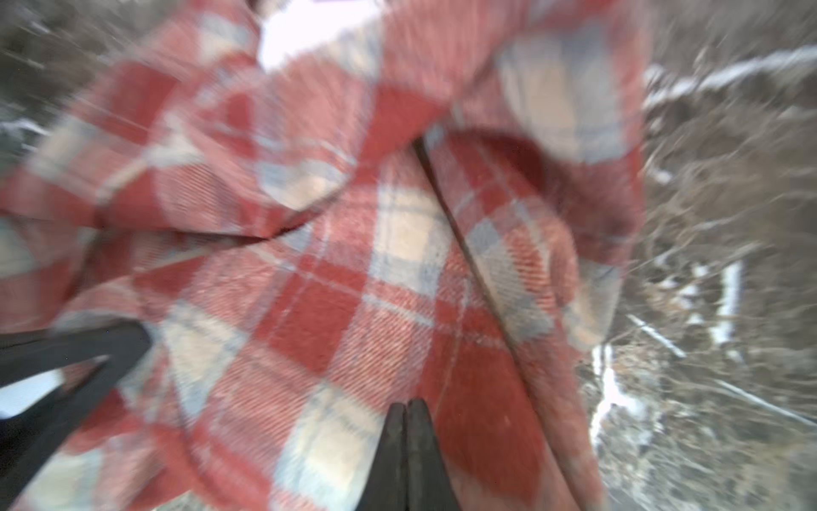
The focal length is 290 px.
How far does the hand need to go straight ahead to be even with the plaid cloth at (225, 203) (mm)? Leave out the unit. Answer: 84
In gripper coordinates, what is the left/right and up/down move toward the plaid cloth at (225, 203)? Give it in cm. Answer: left 9.4 / up 4.2
